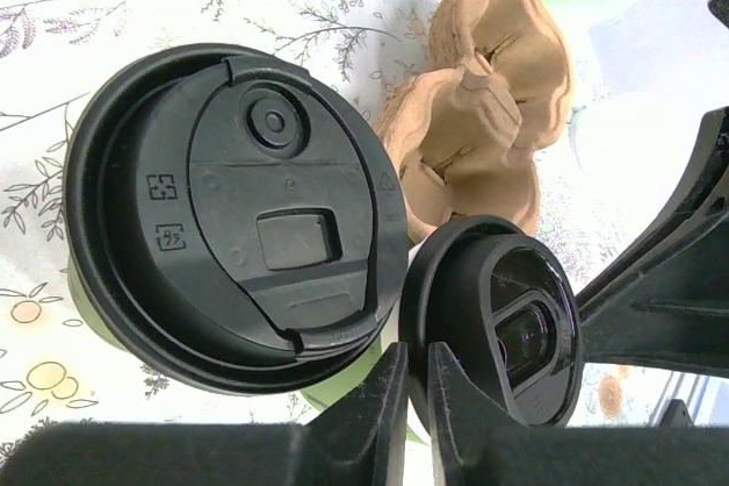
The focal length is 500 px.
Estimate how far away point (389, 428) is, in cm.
9.5
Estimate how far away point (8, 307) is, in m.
0.175
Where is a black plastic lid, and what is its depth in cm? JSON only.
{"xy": [237, 216], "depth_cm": 10.8}
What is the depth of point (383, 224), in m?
0.135
